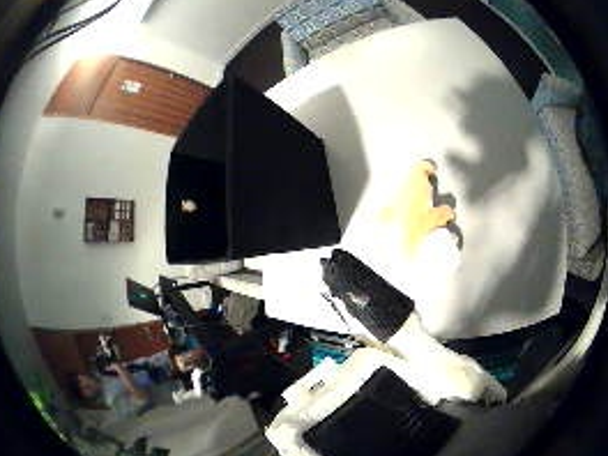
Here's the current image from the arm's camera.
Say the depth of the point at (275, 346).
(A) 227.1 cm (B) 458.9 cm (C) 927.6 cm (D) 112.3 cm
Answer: (D) 112.3 cm
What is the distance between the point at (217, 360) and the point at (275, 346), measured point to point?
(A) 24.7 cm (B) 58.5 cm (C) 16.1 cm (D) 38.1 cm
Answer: (B) 58.5 cm
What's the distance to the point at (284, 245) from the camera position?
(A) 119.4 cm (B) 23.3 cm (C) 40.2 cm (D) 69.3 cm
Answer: (B) 23.3 cm
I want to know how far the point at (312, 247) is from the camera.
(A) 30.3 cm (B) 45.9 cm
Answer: (A) 30.3 cm
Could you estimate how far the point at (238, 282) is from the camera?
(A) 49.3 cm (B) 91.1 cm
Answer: (B) 91.1 cm
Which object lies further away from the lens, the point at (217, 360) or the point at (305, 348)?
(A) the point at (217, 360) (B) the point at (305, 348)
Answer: (B) the point at (305, 348)
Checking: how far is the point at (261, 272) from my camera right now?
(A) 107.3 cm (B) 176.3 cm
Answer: (A) 107.3 cm
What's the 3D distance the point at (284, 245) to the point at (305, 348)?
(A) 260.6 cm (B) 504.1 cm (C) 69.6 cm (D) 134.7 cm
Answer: (D) 134.7 cm
